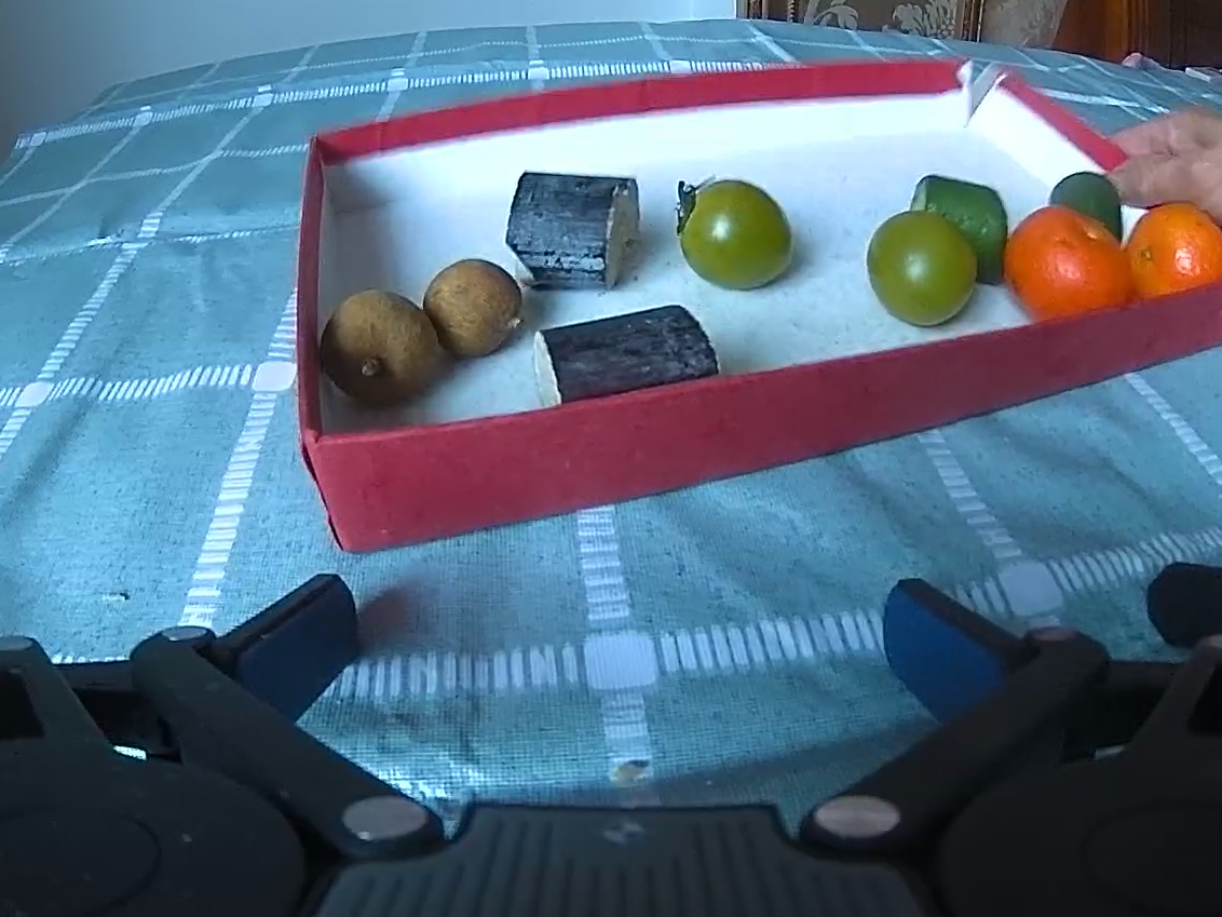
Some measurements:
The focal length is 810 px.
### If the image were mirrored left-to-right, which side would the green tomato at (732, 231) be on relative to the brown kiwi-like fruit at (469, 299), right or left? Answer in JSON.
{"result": "left"}

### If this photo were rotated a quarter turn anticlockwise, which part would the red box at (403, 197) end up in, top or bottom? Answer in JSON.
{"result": "bottom"}

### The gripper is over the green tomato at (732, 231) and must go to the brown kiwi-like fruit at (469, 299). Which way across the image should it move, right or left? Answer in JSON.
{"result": "left"}

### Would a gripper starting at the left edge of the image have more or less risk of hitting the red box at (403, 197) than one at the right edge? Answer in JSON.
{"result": "more"}

